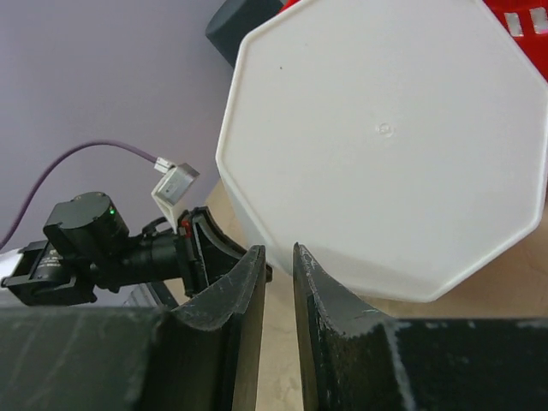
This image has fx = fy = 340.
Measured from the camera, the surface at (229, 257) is 397mm away.
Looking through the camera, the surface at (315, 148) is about 181mm away.
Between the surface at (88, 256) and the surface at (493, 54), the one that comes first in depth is the surface at (493, 54).
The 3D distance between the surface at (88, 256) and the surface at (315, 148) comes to 300mm.
